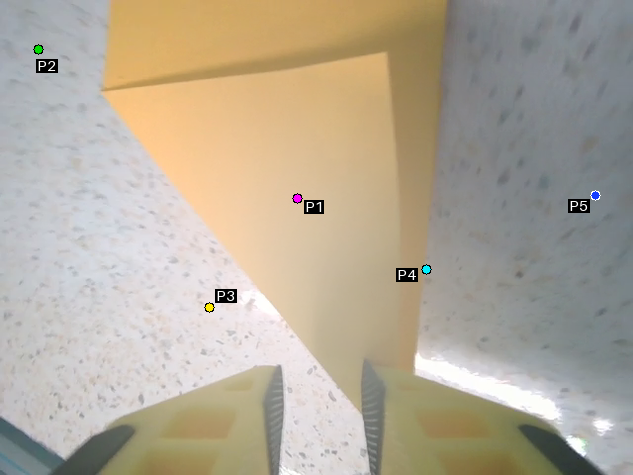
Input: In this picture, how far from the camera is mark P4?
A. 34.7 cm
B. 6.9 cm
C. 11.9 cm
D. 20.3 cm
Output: C.
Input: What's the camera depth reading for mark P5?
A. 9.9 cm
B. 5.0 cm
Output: A.
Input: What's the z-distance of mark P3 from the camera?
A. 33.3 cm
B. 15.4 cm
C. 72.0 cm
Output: B.
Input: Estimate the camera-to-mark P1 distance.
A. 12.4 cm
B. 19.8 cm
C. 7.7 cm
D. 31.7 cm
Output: A.
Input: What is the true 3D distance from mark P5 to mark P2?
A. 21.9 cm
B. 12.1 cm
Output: A.
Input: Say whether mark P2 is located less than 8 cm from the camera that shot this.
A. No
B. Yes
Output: A.
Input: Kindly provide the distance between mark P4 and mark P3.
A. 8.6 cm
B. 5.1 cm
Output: A.
